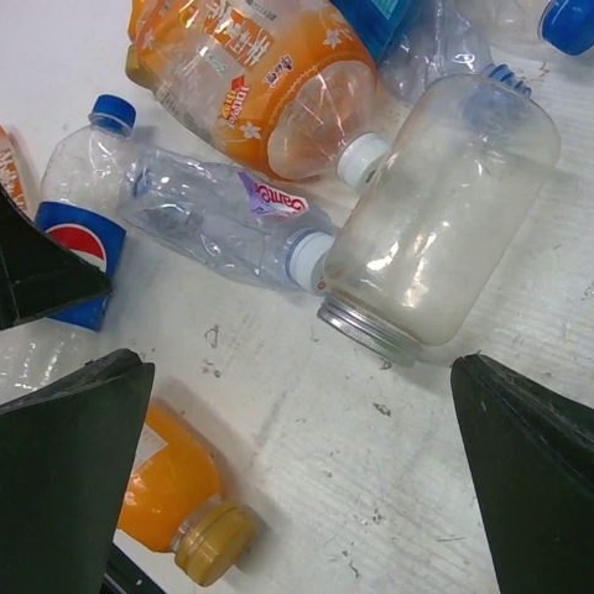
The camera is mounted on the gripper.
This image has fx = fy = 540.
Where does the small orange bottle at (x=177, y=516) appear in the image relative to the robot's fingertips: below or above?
below

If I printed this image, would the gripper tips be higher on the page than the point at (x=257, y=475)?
yes

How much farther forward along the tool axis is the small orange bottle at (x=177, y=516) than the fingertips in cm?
approx. 0.7 centimetres

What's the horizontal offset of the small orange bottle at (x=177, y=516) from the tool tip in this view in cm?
6.4 centimetres left

